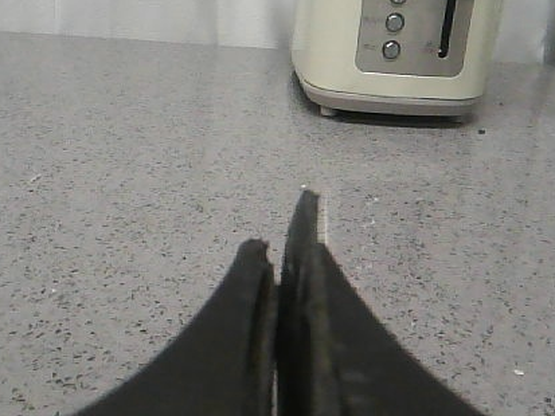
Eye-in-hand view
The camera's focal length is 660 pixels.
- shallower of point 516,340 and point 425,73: point 516,340
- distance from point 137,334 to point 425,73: 31.9cm
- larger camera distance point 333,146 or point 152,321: point 333,146
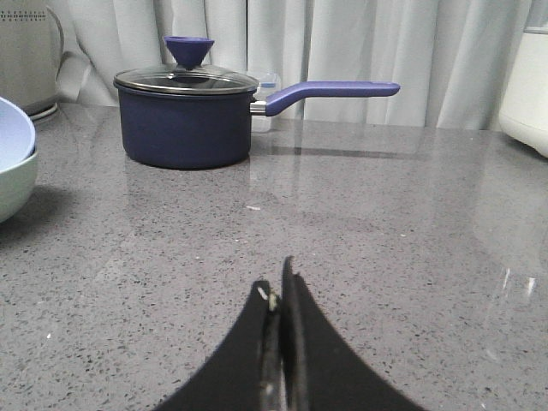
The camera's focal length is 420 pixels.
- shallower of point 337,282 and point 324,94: point 337,282
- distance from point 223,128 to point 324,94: 12.8cm
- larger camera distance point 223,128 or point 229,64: point 229,64
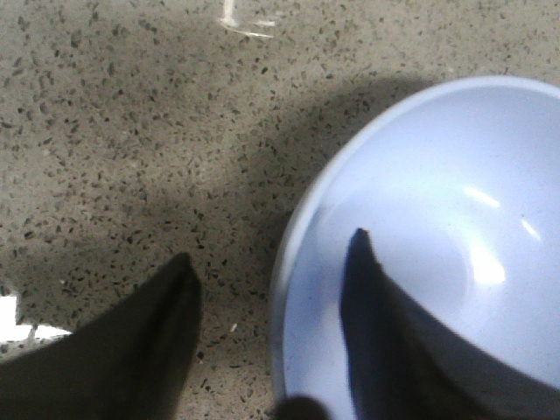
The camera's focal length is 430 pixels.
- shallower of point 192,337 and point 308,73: point 192,337
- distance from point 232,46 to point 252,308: 9.4cm
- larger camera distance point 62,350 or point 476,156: point 476,156
